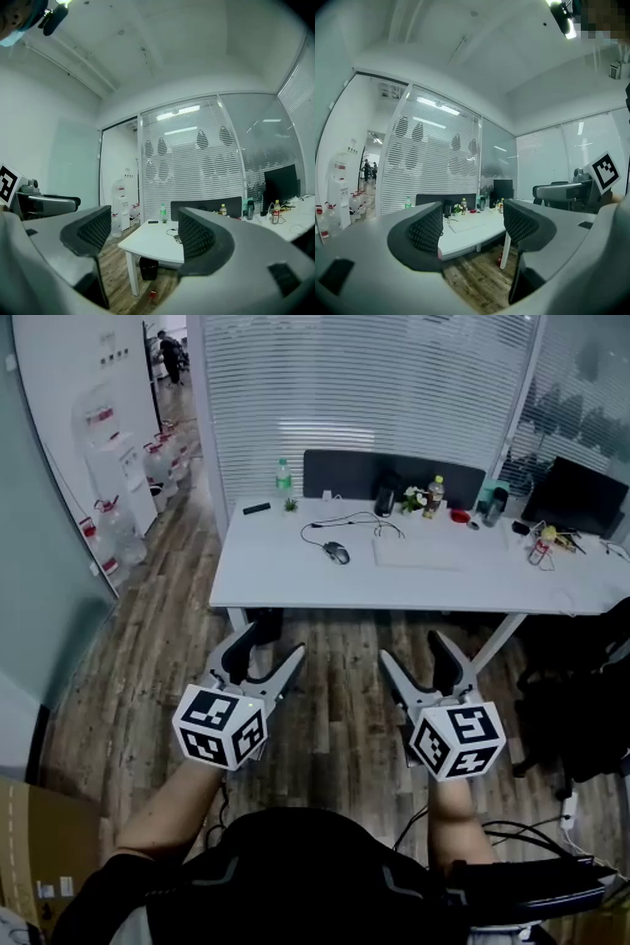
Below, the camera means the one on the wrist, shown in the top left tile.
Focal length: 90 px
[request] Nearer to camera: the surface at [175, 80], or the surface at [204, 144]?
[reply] the surface at [204, 144]
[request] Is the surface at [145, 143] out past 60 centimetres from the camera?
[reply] yes
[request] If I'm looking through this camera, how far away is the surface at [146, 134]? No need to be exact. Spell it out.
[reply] one hundred thirty-eight centimetres
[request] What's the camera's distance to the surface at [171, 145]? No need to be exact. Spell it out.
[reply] one hundred twenty-four centimetres
